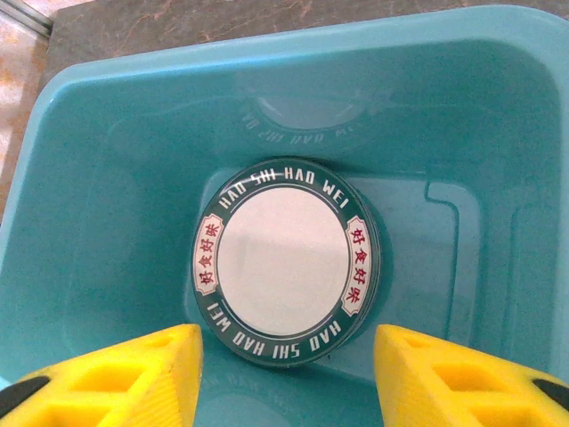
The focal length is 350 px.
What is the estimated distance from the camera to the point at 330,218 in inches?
11.83

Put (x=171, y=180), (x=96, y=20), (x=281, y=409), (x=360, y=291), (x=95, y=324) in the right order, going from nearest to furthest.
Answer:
(x=281, y=409) < (x=360, y=291) < (x=95, y=324) < (x=171, y=180) < (x=96, y=20)

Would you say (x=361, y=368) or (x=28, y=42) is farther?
(x=28, y=42)

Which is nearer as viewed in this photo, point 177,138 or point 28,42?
point 177,138

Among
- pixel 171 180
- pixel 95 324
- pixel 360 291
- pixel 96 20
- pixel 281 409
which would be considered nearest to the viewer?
pixel 281 409

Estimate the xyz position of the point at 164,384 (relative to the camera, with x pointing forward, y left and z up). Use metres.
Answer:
(0.067, 0.023, -0.033)

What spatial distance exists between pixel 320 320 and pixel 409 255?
9.3 cm

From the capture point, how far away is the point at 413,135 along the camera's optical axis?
222 mm

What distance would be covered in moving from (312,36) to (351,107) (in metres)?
0.054

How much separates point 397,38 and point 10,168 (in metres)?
0.750

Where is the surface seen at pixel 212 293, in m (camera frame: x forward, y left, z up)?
(0.332, 0.069, -0.076)

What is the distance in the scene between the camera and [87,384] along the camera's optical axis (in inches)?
2.63

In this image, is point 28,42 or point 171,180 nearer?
point 171,180

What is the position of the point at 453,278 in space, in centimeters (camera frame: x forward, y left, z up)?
(27.8, -13.6, -5.2)

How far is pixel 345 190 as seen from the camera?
28.7 cm

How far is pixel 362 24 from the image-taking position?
14.9cm

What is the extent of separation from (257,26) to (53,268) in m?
0.338

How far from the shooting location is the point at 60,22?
2.014ft

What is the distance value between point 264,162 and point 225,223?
2.79 inches

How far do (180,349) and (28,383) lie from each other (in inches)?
1.06

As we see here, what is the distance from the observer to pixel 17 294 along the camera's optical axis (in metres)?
0.247

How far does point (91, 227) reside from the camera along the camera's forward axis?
29.3 cm

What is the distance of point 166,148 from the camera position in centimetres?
32.6
